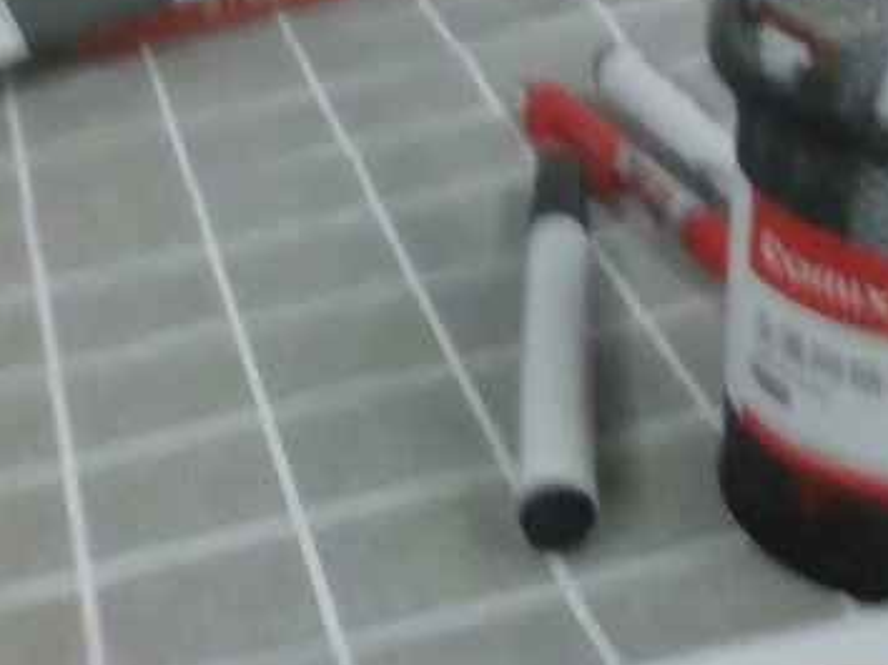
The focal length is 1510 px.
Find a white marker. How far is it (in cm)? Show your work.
Position in the image: (555, 355)
Opposite edges: (523, 350), (590, 350)
Size in the image = 590 - 523 = 67 px
True size ~ 1.5 cm
Distance = focal length * true size / size in the image = 1510 * 1.5 / 67 = 33.8 cm
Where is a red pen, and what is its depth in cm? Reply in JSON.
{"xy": [563, 124], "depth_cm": 43.4}
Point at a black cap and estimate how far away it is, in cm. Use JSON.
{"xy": [563, 179], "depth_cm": 40.1}
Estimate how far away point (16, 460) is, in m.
0.363
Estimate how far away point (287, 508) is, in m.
0.338
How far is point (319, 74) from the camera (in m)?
0.495
